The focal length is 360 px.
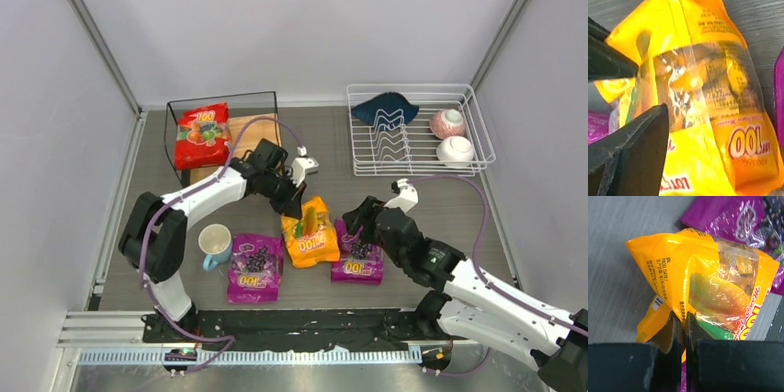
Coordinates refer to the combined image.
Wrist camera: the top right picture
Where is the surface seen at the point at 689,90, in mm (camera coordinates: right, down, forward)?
(3, -5, 222)

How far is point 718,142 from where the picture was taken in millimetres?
214

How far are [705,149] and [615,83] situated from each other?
0.344ft

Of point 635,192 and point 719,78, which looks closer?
point 635,192

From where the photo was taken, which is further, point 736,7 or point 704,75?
point 736,7

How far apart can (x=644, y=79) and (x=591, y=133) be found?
0.114 m

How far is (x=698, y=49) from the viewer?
22.5 cm

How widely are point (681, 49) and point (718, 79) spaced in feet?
0.098

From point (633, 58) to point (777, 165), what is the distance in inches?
4.87

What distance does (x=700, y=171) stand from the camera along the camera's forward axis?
0.222 metres

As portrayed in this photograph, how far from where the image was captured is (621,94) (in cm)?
28.5

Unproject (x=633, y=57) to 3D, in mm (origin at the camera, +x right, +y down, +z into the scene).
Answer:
(-36, -29, 260)

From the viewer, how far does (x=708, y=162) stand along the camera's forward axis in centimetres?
21.8

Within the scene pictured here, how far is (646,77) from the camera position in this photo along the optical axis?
0.808 feet

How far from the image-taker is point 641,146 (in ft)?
0.374

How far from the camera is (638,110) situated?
0.258 m
